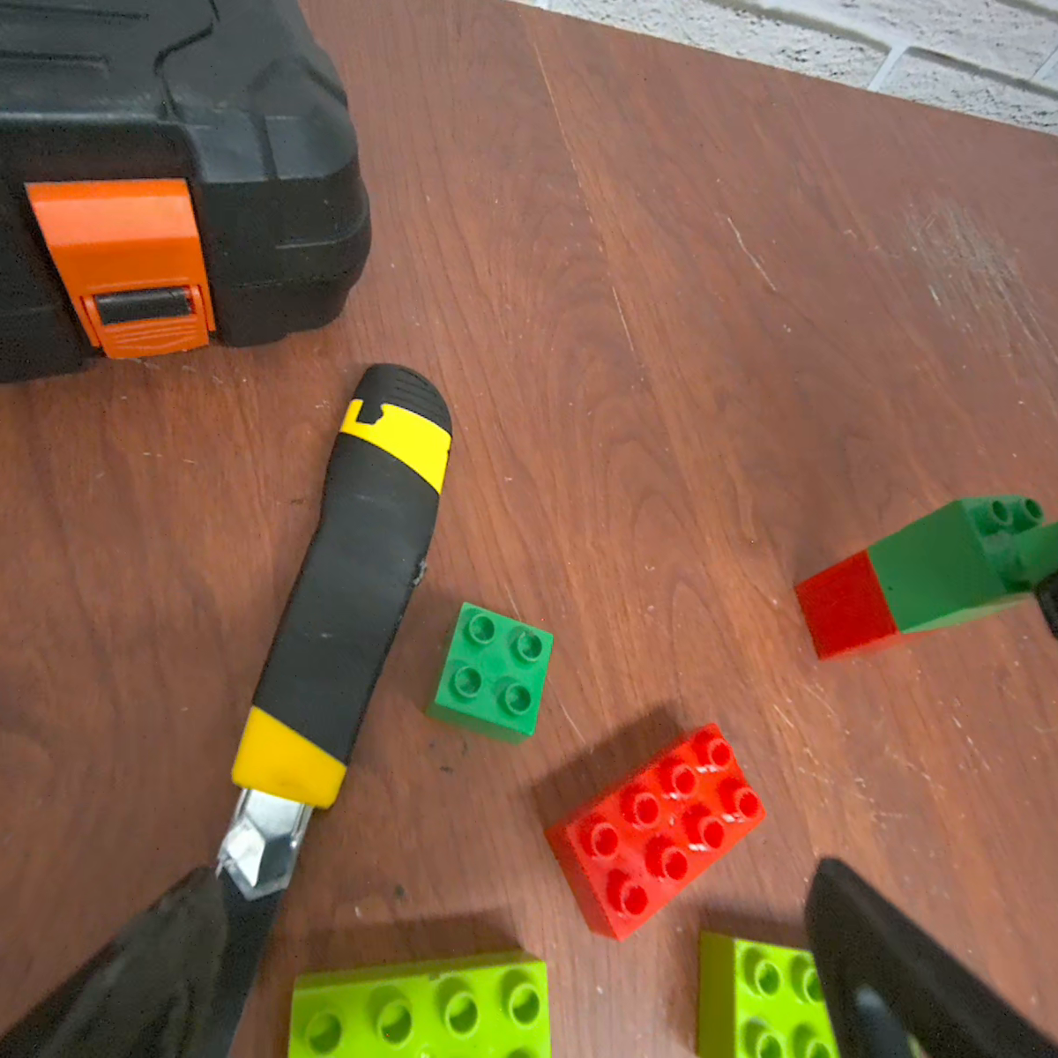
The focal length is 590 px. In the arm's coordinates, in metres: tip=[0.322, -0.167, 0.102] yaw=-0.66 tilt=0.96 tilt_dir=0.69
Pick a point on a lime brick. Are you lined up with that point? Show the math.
Lime brick: at (421, 1007)
Going straight down, the gripper lands at: (432, 870)
Offset right in the picture ≈ -0.004 m
Offset up in the picture ≈ -0.027 m
Picture right, in the arm's axes = (cos(yaw), sin(yaw)) = (cos(-0.66), sin(-0.66)) = (0.790, -0.613)
Picture up, in the arm's axes = (-sin(yaw), cos(yaw)) = (0.613, 0.790)
Move = offset right × picture right + offset up × picture up = -0.004 × (0.790, -0.613) + (-0.027) × (0.613, 0.790) = (-0.020, -0.019) m
New position = tip + move = (0.322, -0.167) + (-0.020, -0.019) = (0.302, -0.186) m
Distance to move = √((-0.020)² + (-0.019)²) = 0.028 m
Lined up (within 0.02 m)? 0.028 ≥ 0.02, so no
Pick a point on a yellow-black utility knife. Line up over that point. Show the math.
Yellow-black utility knife: at (346, 588)
Going straight down, the gripper lands at: (432, 870)
Offset right in the picture ≈ -0.034 m
Offset up in the picture ≈ 0.071 m
Picture right, in the arm's axes = (cos(yaw), sin(yaw)) = (cos(-0.66), sin(-0.66)) = (0.790, -0.613)
Picture up, in the arm's axes = (-sin(yaw), cos(yaw)) = (0.613, 0.790)
Move = offset right × picture right + offset up × picture up = -0.034 × (0.790, -0.613) + 0.071 × (0.613, 0.790) = (0.017, 0.077) m
New position = tip + move = (0.322, -0.167) + (0.017, 0.077) = (0.339, -0.090) m
Distance to move = √(0.017² + 0.077²) = 0.079 m
Lined up before the move (within 0.02 m)? 0.079 ≥ 0.02, so no
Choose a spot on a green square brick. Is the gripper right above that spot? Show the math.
Green square brick: at (492, 667)
Going straight down, the gripper lands at: (432, 870)
Offset right in the picture ≈ 0.012 m
Offset up in the picture ≈ 0.052 m
Picture right, in the arm's axes = (cos(yaw), sin(yaw)) = (cos(-0.66), sin(-0.66)) = (0.790, -0.613)
Picture up, in the arm's axes = (-sin(yaw), cos(yaw)) = (0.613, 0.790)
Move = offset right × picture right + offset up × picture up = 0.012 × (0.790, -0.613) + 0.052 × (0.613, 0.790) = (0.041, 0.034) m
New position = tip + move = (0.322, -0.167) + (0.041, 0.034) = (0.363, -0.133) m
Distance to move = √(0.041² + 0.034²) = 0.053 m
Lined up (within 0.02 m)? 0.053 ≥ 0.02, so no
